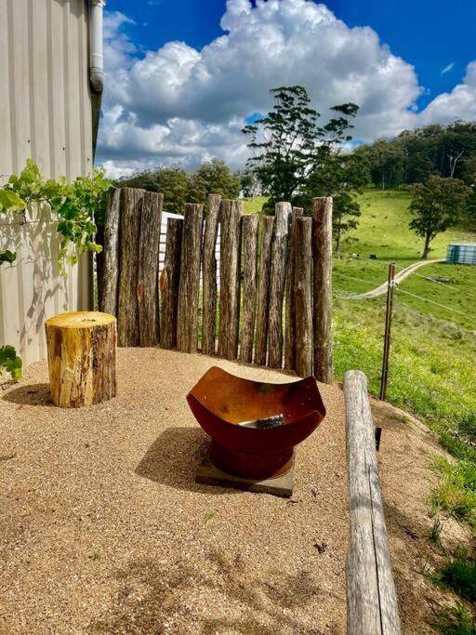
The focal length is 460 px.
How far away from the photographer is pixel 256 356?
5.52 metres

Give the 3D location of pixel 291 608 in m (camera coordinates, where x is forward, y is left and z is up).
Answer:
(2.20, -0.25, -1.38)

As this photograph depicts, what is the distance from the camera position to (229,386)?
11.5 feet

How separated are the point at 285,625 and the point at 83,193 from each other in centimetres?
378

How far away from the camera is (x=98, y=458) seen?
3.26 meters

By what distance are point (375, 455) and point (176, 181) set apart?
96.7 feet

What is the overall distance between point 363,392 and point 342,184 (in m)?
25.4

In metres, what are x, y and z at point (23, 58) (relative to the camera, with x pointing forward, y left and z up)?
(4.23, 1.96, 2.37)

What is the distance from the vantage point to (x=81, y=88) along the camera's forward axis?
520 centimetres

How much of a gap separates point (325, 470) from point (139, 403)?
5.65 feet

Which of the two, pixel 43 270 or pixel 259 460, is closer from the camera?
pixel 259 460

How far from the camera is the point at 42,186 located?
4086 millimetres

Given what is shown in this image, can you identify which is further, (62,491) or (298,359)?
(298,359)

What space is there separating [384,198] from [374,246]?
2740 cm

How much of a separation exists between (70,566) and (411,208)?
37439mm

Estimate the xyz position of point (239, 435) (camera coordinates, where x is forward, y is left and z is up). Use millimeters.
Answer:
(2834, -9, -724)

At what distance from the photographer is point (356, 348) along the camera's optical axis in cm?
733

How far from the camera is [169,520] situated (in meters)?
2.71

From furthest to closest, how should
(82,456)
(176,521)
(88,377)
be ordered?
(88,377) > (82,456) > (176,521)

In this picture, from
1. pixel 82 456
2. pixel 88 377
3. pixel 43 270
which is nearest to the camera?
pixel 82 456

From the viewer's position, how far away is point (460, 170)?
72.3 m

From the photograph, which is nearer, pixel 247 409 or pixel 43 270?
pixel 247 409

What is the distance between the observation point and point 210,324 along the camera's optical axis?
218 inches
